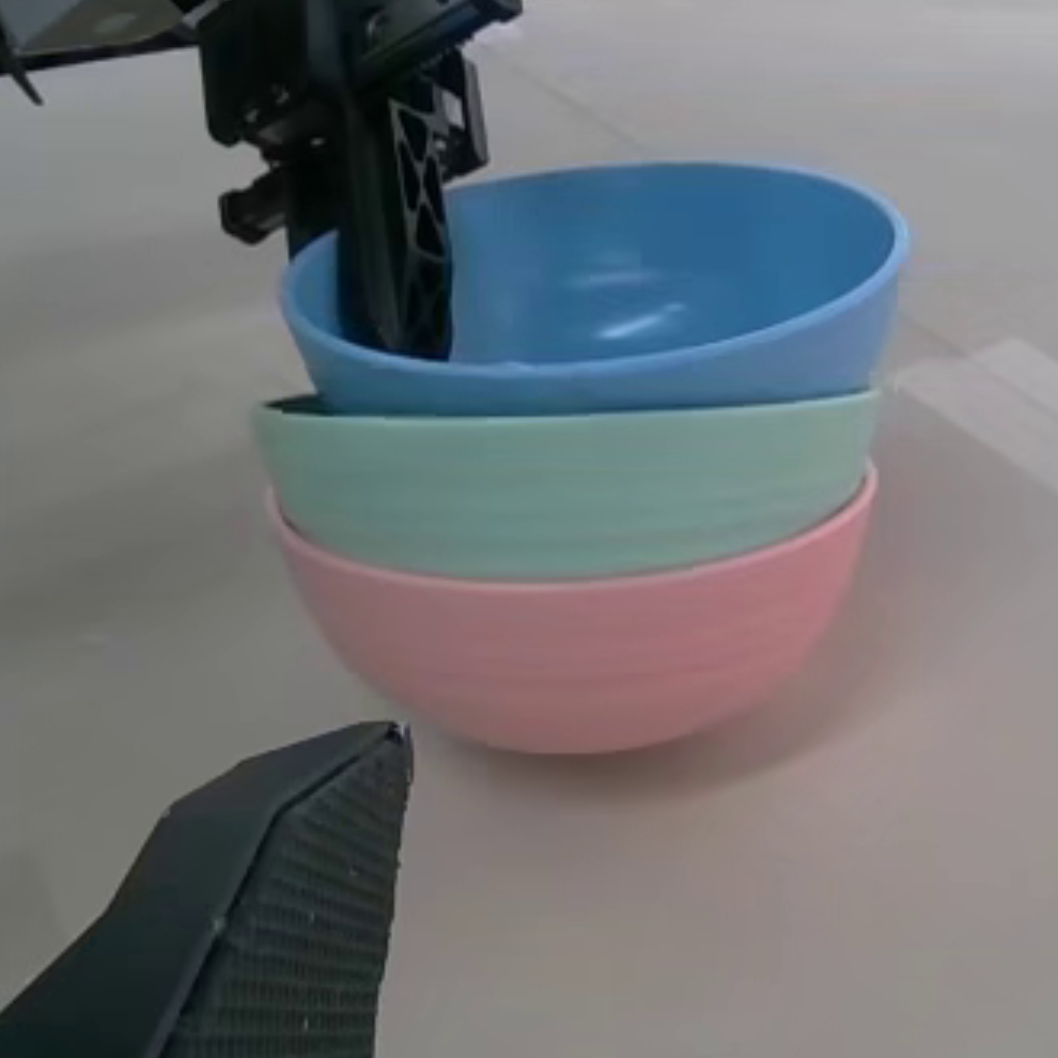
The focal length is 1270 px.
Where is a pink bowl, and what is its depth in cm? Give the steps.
Location: (578, 649)
Edge pixels: (335, 647), (840, 600)
Apparent size = sqrt((840 - 335)^2 + (647 - 600)^2) = 507 px
Physical size: about 10.3 cm
Depth = focal length * physical size / apparent size = 1270 * 10.3 / 507 = 25.8 cm
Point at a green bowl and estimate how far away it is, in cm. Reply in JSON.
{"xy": [565, 485], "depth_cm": 22.2}
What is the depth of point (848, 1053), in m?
0.238
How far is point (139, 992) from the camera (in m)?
0.062
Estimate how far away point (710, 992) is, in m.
0.249
